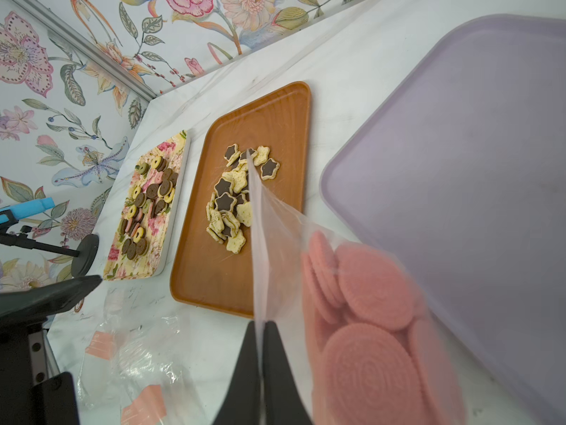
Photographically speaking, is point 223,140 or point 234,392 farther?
point 223,140

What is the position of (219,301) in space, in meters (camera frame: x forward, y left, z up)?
(0.308, 0.085, -0.108)

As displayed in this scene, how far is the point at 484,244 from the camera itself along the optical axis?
19.1 cm

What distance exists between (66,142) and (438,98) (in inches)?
34.17

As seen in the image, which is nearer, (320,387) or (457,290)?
(320,387)

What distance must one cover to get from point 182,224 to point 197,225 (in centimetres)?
5.1

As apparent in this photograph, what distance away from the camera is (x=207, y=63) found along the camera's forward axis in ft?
1.932

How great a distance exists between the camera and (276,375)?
0.226 ft

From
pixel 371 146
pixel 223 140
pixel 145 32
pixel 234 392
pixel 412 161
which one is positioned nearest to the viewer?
pixel 234 392

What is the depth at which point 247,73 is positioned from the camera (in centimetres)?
46.2

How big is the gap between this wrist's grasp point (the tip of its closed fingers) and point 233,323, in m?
0.213

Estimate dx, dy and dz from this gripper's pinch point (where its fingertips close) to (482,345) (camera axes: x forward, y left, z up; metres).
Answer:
(0.078, -0.140, -0.035)

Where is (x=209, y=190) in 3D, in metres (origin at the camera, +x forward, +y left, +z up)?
(0.399, 0.129, 0.037)

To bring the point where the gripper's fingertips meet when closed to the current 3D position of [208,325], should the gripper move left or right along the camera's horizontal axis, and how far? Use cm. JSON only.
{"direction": "left", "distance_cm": 9.1}

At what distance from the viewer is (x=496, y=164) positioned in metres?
0.203

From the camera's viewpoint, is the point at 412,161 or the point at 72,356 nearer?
the point at 412,161

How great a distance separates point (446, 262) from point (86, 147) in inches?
34.89

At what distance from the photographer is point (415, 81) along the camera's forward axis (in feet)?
0.858

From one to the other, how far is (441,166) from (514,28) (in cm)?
13.2

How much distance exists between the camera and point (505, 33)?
0.751 feet

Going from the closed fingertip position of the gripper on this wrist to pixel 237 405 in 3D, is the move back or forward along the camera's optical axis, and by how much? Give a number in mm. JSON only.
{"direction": "back", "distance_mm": 37}

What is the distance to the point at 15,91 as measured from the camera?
527mm

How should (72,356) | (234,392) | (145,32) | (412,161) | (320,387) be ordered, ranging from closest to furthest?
1. (234,392)
2. (320,387)
3. (412,161)
4. (72,356)
5. (145,32)

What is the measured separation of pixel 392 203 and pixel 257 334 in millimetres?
192

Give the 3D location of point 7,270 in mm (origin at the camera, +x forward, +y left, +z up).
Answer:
(553, 713, -141)

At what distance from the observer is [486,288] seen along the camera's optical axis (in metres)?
0.182

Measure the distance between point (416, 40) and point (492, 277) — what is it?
249 mm
